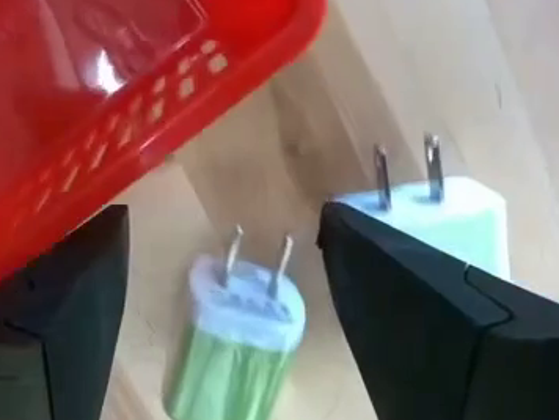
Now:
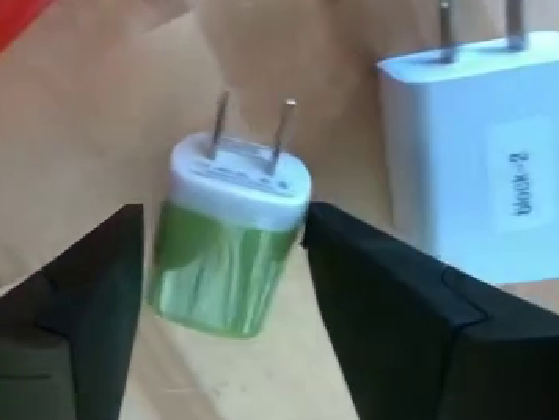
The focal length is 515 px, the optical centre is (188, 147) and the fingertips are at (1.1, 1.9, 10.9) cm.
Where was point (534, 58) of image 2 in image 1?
[451, 210]
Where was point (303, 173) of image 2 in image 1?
[298, 300]
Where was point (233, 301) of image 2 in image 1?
[237, 407]
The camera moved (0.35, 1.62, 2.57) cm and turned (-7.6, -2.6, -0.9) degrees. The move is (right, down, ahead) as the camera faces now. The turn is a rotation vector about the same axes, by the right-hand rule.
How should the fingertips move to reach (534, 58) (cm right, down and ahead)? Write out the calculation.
Match in image 1: (451, 210)
Lens distortion: small
With the camera's turn undone = (451, 210) rotated by (7.6, 2.6, 0.9) degrees = (478, 146)
Parallax in y = 146 - 58 = 88 px
Pixels from centre = 146 - 147 = -1 px
Depth = (focal length · move down - pixels from centre · move ahead) / parallax = (515 · 1.62 - (-1) · 2.57) / 88 = (834.3 - (-2.57)) / 88 = 836.87 / 88 = 9.5 cm
Right of the camera = (x - centre x) · depth / focal length = (534 - 188) · 9.5 / 515 = 6.4 cm
Down from the camera = (y - centre y) · depth / focal length = (58 - 147) · 9.5 / 515 = -1.6 cm
Offset = (right, down, depth) - fingertips = (6.4, -1.6, 9.5) - (1.1, 1.9, 10.9) = (5.3, -3.5, -1.4) cm
Would closing now pinch that exact spot? no
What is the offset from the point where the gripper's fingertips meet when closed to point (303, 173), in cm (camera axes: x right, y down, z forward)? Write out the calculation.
Match in image 1: (298, 300)
Lens distortion: small
With the camera's turn undone = (298, 300) rotated by (7.6, 2.6, 0.9) degrees = (317, 231)
Parallax in y = 231 - 173 = 58 px
Pixels from centre = 231 - 147 = 84 px
Depth = (focal length · move down - pixels from centre · move ahead) / parallax = (515 · 1.62 - 84 · 2.57) / 58 = (834.3 - 215.88) / 58 = 618.42 / 58 = 10.7 cm
Right of the camera = (x - centre x) · depth / focal length = (303 - 188) · 10.7 / 515 = 2.4 cm
Down from the camera = (y - centre y) · depth / focal length = (173 - 147) · 10.7 / 515 = 0.5 cm
Offset = (right, down, depth) - fingertips = (2.4, 0.5, 10.7) - (1.1, 1.9, 10.9) = (1.3, -1.4, -0.2) cm
Would closing now pinch that exact spot? maybe
